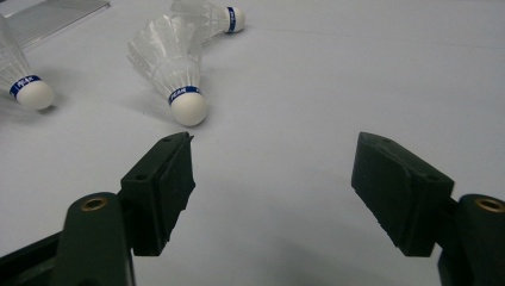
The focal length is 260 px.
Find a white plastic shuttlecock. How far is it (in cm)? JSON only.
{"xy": [166, 44], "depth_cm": 19.1}
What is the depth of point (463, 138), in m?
0.162
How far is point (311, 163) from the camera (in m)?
0.161
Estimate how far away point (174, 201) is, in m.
0.073
